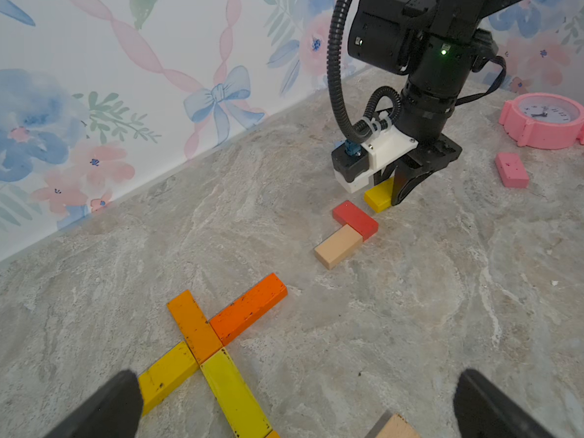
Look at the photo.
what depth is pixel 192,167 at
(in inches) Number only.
23.3

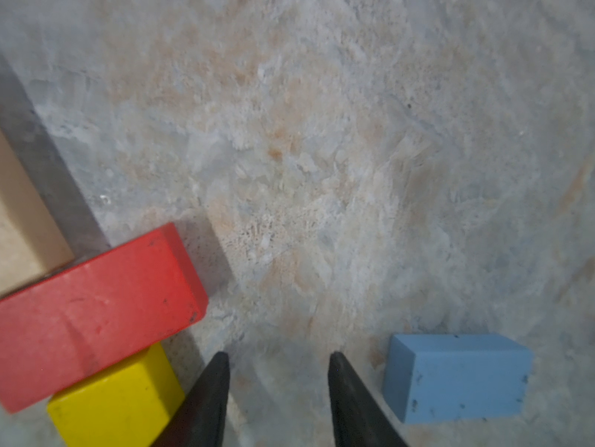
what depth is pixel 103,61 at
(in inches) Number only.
2.9

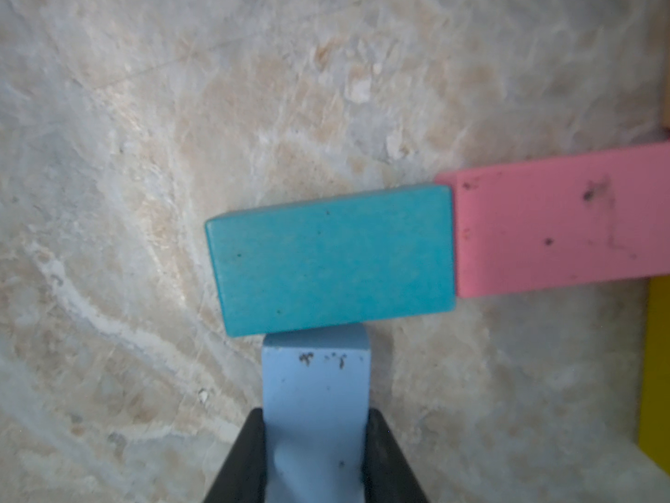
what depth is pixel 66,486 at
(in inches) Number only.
4.2

